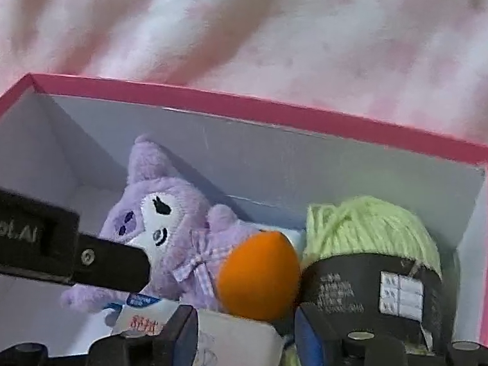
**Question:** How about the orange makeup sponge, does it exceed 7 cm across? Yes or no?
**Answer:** No.

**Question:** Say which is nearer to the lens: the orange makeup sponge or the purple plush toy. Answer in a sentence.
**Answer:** The orange makeup sponge is closer.

